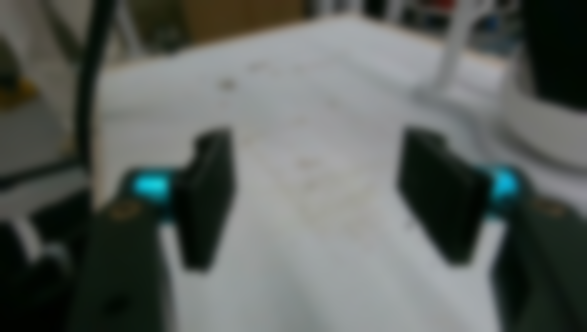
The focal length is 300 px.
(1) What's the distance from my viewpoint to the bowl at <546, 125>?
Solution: ~0.217 m
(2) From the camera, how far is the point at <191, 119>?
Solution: ~0.360 m
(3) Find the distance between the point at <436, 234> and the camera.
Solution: ~0.090 m
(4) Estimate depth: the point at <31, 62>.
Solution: ~1.140 m
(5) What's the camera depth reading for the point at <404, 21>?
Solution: ~2.739 m
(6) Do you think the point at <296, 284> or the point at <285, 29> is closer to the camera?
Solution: the point at <296, 284>
